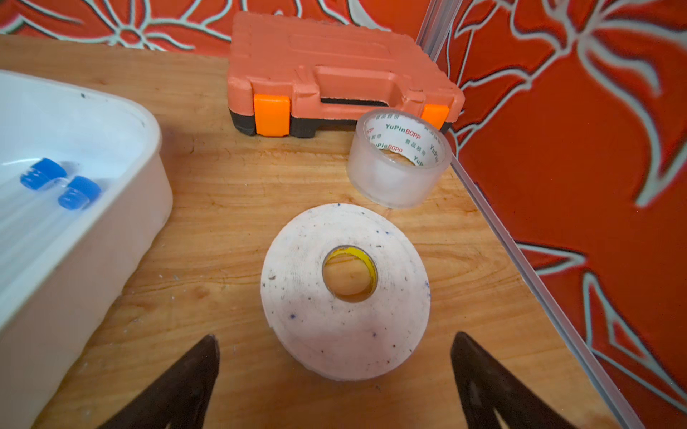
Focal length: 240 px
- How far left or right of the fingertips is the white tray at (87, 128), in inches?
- Roughly 7.3 inches to the left for the white tray at (87, 128).
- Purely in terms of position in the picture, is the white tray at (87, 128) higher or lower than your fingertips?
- The white tray at (87, 128) is higher in the picture.
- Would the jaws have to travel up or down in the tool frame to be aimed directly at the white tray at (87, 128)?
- For pointing at the white tray at (87, 128), the required vertical shift in the gripper's frame is up.
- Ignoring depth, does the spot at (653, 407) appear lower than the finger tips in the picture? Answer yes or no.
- Yes.
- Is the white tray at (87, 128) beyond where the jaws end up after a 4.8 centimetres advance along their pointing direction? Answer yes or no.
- yes
